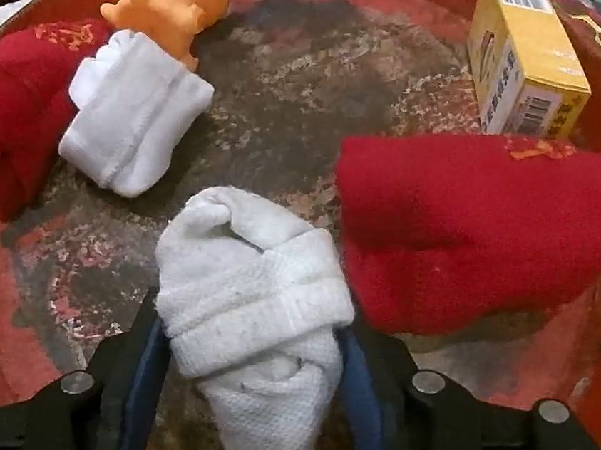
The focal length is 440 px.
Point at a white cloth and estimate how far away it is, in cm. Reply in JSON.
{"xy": [253, 296], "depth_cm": 9.7}
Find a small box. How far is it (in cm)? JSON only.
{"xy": [530, 84], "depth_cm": 12.8}
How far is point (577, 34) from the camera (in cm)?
16.2
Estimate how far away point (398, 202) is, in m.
0.120
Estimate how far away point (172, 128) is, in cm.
15.4
